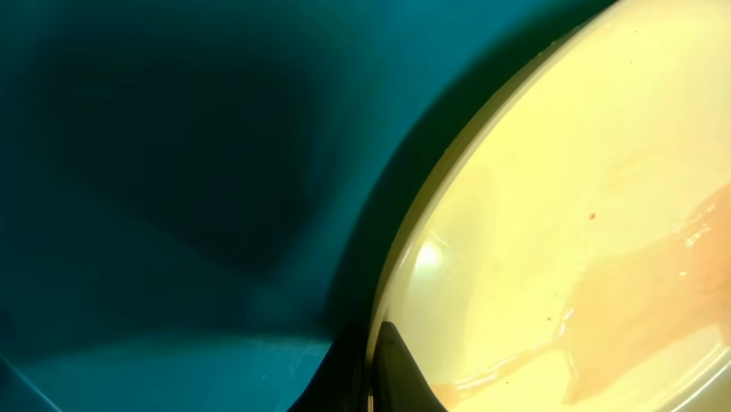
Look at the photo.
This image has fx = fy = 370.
I'd like the distance from the camera to the spot at (284, 177). I need it in cm. A rough figure will do.
Answer:
approximately 8 cm
Could you check if the spot at (68, 149) is closer to the camera than 5 cm?
Answer:
no
What's the z-distance of the spot at (36, 363) from the camera (cm)? A rough figure will do.
Answer:
approximately 8 cm
Estimate depth: the spot at (455, 316). I need it in cm. A rough figure will do.
Answer:
approximately 11 cm
What is the depth value of the spot at (126, 393) (cm)? A rough figure will do.
Answer:
approximately 9 cm
How far away does the spot at (310, 332) sit from the point where this was shot (cm)? A rough figure will do.
Answer:
approximately 10 cm
what depth is the spot at (309, 360) at
I need it in cm. A rough figure will do.
Answer:
approximately 10 cm
